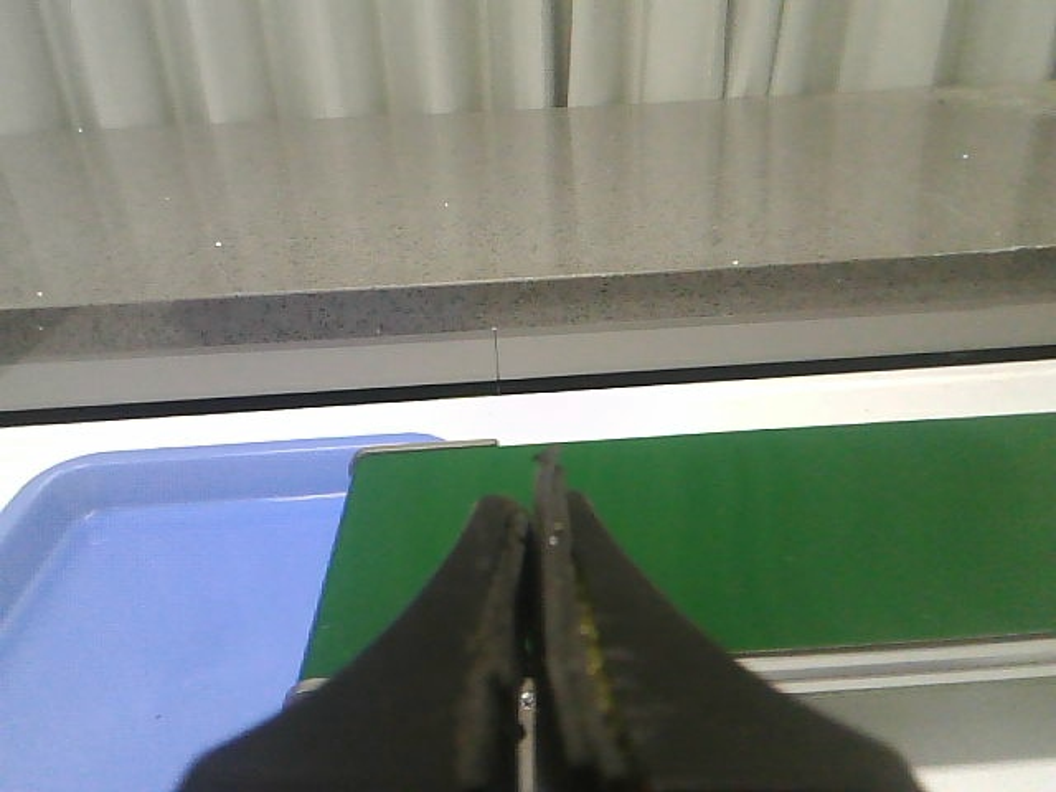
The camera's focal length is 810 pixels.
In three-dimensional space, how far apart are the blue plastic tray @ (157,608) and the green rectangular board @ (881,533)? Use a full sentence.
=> In the real scene, the blue plastic tray @ (157,608) and the green rectangular board @ (881,533) are separated by 36.1 cm, point to point.
